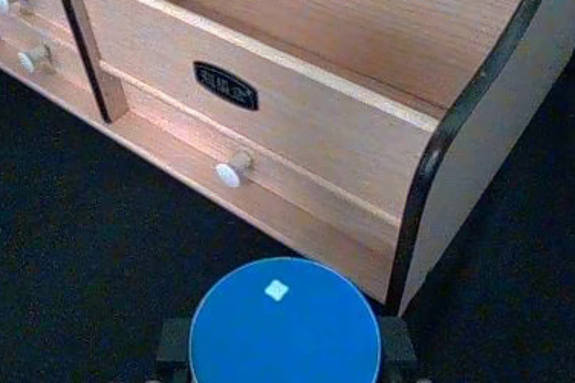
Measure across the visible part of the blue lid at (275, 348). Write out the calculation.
Physical size ≈ 4.5 cm
Opposite edges: (190, 348), (380, 348)
Size in pixels = 380 - 190 = 190 px
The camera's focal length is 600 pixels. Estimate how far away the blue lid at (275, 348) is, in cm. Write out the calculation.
Depth = focal length · physical size / size in pixels = 600 · 4.5 / 190 = 14.2 cm
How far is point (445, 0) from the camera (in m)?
0.207
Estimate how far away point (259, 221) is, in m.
0.255
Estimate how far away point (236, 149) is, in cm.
25.3
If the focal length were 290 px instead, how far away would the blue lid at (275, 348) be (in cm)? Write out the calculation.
Depth = focal length · physical size / size in pixels = 290 · 4.5 / 190 = 6.9 cm
